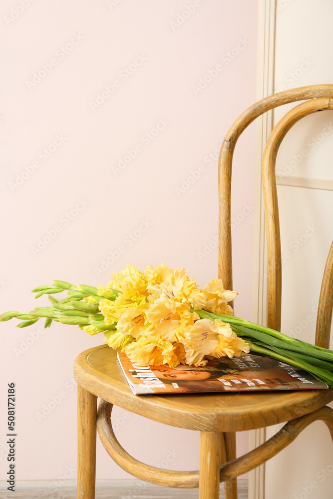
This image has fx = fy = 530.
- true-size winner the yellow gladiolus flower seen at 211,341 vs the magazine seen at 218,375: The magazine
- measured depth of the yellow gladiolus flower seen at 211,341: 75.0 cm
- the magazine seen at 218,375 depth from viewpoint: 74.8 cm
